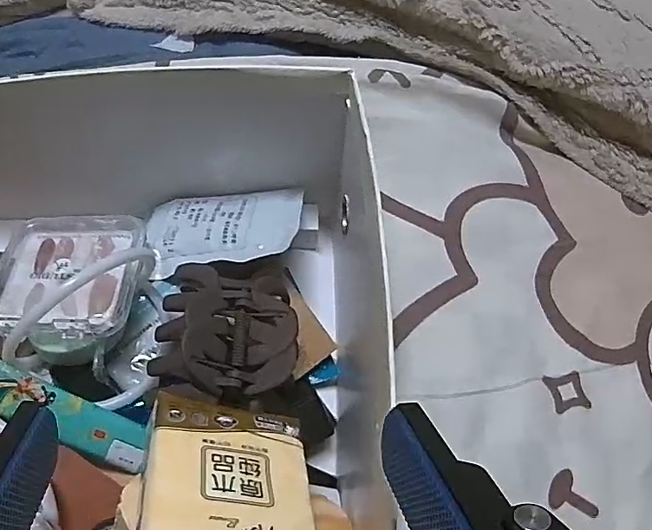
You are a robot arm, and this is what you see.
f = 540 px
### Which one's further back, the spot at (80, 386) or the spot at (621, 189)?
The spot at (621, 189)

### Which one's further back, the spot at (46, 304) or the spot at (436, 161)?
The spot at (436, 161)

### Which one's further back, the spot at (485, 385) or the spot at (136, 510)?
The spot at (485, 385)

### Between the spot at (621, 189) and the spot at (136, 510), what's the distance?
37.6 cm

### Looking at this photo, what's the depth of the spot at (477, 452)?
25.7 cm

